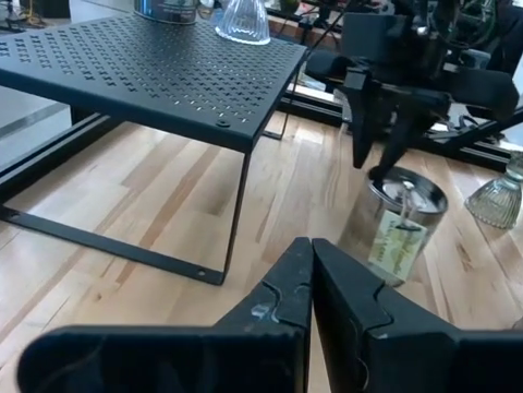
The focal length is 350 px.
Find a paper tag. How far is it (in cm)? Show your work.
Pixel: (399, 240)
Endpoints: (376, 237), (416, 254)
Apparent span = sqrt((416 - 376)**2 + (254 - 237)**2) = 43 px
Real span ~ 3.7 cm
Depth = focal length * real span / apparent span = 350 * 3.7 / 43 = 30.1 cm
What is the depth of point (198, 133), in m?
0.225
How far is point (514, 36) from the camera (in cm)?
268.5
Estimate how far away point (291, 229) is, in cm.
37.8
